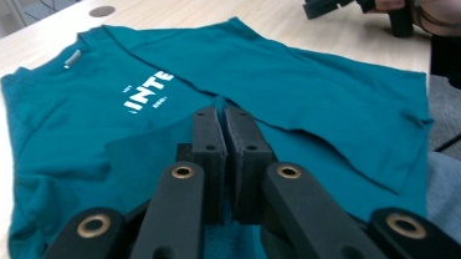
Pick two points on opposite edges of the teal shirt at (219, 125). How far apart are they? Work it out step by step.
True span ~ 41.9 cm
Endpoints: (13, 148), (427, 102)
Span in the image = sqrt((427 - 13)**2 + (148 - 102)**2) = 417 px
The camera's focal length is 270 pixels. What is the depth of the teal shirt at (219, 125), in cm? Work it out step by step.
Depth = focal length * true span / span in the image = 270 * 41.9 / 417 = 27.1 cm
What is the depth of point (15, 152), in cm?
26.0
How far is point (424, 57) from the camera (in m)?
0.338
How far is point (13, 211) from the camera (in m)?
0.216
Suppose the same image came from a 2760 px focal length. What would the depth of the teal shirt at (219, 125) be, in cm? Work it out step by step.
Depth = focal length * true span / span in the image = 2760 * 41.9 / 417 = 277.3 cm
